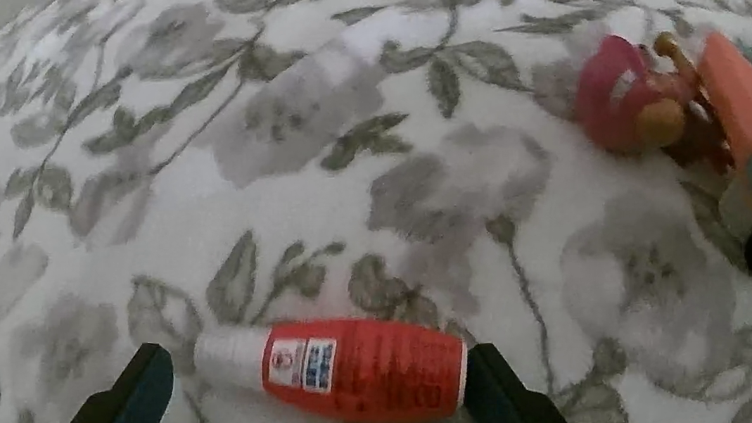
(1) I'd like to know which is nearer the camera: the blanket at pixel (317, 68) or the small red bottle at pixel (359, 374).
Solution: The small red bottle
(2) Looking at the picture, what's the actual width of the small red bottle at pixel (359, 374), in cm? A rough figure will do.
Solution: 3cm
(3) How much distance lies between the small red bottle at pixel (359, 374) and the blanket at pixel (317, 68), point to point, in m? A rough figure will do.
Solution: 0.12m
